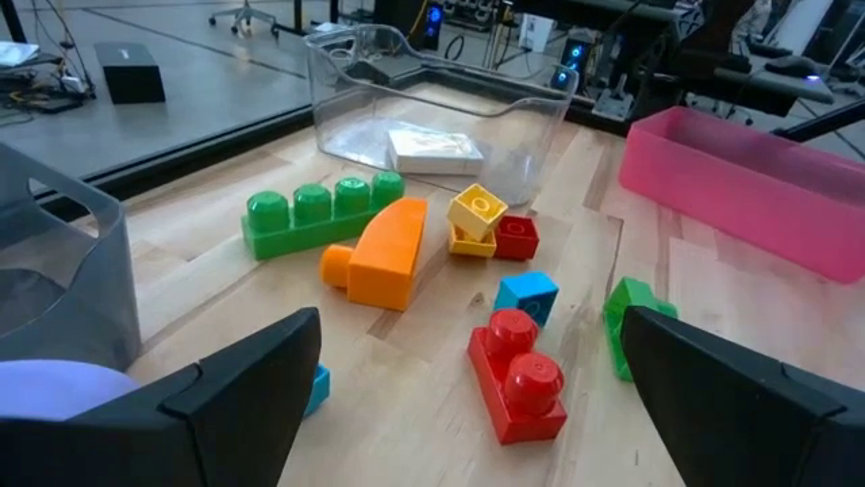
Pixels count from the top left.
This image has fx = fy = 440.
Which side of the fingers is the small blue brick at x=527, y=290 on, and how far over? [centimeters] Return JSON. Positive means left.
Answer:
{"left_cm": -4.4}
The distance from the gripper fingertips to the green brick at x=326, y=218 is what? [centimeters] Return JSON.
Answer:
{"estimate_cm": 23.0}
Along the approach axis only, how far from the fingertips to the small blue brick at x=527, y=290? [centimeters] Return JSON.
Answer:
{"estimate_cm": 14.4}
